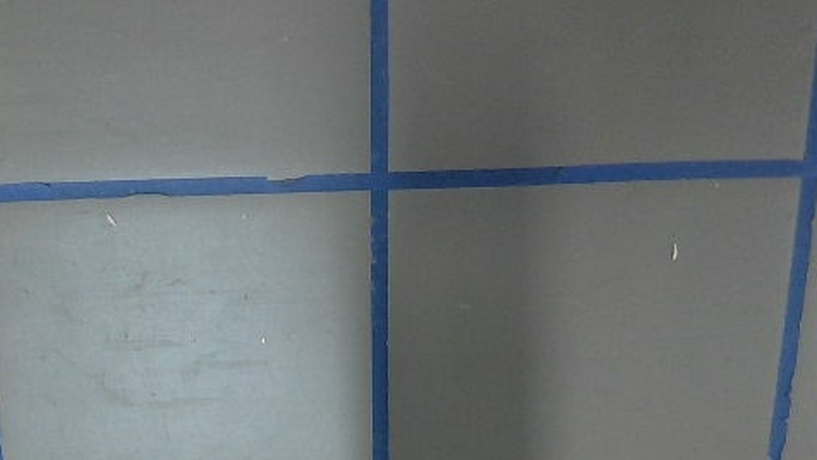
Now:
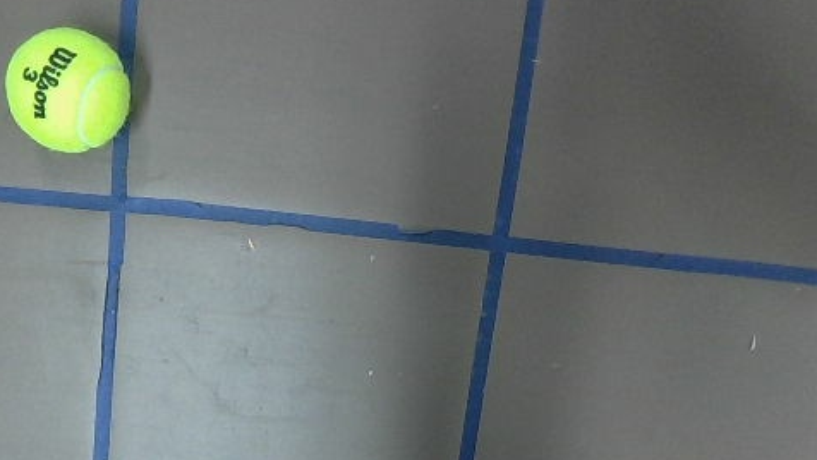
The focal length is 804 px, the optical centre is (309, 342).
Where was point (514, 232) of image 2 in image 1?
[393, 166]
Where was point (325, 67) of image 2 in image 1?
[156, 13]
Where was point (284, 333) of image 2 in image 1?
[163, 311]
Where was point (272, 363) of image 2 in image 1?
[156, 344]
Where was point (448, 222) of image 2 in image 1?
[320, 165]
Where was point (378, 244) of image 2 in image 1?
[248, 201]
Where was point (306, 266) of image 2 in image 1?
[174, 236]
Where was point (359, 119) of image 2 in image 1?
[204, 65]
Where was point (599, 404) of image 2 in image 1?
[515, 340]
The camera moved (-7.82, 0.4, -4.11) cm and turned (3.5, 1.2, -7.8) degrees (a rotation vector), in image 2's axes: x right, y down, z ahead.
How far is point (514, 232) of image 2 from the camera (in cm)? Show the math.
Same point in image 1: (393, 166)
Lens distortion: small
Without the rotation = (393, 166) rotated by (-3.5, -1.2, 7.8) degrees = (395, 229)
Shift in x = 395 - 514 = -119 px
Pixels from centre = 395 - 309 = 86 px
Depth = (focal length * move right - pixels from centre * move ahead) / shift = (804 * (-7.82) - 86 * (-4.11)) / (-119) = (-6287.28 - (-353.46)) / (-119) = -5933.82 / (-119) = 49.9 cm
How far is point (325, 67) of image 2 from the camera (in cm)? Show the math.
Same point in image 1: (156, 13)
Lens distortion: small
Without the rotation = (156, 13) rotated by (-3.5, -1.2, 7.8) degrees = (184, 50)
Shift in x = 184 - 325 = -141 px
Pixels from centre = 184 - 309 = -125 px
Depth = (focal length * move right - pixels from centre * move ahead) / shift = (804 * (-7.82) - (-125) * (-4.11)) / (-141) = (-6287.28 - 513.75) / (-141) = -6801.03 / (-141) = 48.2 cm
